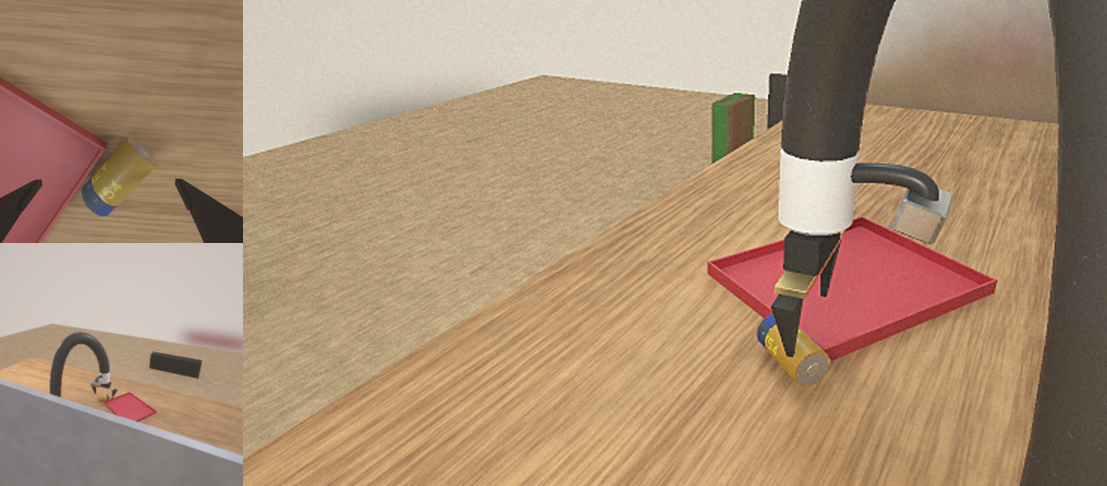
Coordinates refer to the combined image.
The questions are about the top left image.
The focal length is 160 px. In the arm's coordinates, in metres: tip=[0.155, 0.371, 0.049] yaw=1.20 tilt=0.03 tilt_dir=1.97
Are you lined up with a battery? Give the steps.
Battery: at (118, 177)
Going straight down, the gripper lands at: (109, 172)
Error right in the picture ≈ 0.007 m
Error up in the picture ≈ -0.002 m
Picture right, in the arm's axes = (cos(yaw), sin(yaw)) = (cos(1.20), sin(1.20)) = (0.362, 0.932)
Picture up, in the arm's axes = (-sin(yaw), cos(yaw)) = (-0.932, 0.362)
Move = error right · picture right + error up · picture up = 0.007 · (0.362, 0.932) + (-0.002) · (-0.932, 0.362) = (0.004, 0.006) m
Goal = tip + move = (0.155, 0.371) + (0.004, 0.006) = (0.159, 0.377) m
Length of the move = √(0.004² + 0.006²) = 0.007 m
Lined up (within 0.02 m)? 0.007 < 0.02, so yes
